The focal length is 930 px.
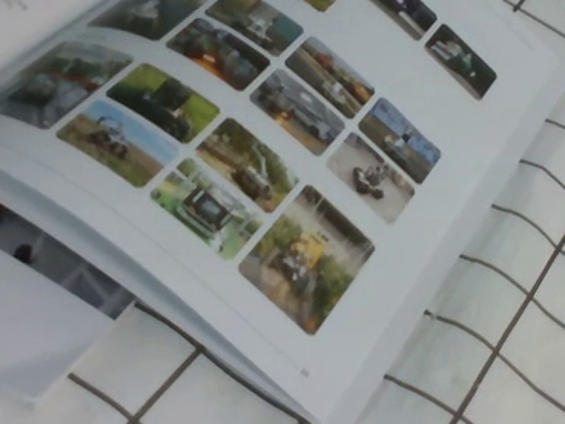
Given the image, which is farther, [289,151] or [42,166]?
[289,151]

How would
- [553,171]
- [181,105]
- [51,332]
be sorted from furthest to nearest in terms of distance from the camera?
[553,171], [181,105], [51,332]

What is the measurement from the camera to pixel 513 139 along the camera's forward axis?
0.48 m

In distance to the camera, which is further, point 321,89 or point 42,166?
point 321,89

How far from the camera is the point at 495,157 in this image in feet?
1.51

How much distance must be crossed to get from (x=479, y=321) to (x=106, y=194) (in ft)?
0.54

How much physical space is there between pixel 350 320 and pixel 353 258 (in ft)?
0.09

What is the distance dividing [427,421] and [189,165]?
0.453 ft

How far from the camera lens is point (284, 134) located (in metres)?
0.40

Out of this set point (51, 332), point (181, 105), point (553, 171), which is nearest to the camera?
point (51, 332)

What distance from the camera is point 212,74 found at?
1.339 ft

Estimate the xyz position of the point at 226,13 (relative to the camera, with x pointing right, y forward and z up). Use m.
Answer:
(-0.026, 0.438, 0.091)

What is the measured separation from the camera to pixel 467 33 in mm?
503

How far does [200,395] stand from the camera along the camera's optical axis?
0.34 meters

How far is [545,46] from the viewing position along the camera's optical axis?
1.751 ft

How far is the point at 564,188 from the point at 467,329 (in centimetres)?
11.6

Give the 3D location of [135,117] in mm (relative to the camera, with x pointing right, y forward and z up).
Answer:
(-59, 380, 38)

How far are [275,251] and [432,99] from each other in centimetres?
13.9

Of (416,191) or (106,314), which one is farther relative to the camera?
(416,191)

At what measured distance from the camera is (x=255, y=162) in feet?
1.27

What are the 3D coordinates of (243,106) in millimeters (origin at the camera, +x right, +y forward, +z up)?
(-17, 402, 45)

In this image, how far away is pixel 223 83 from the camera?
0.41 m

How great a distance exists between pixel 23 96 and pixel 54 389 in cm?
12.3
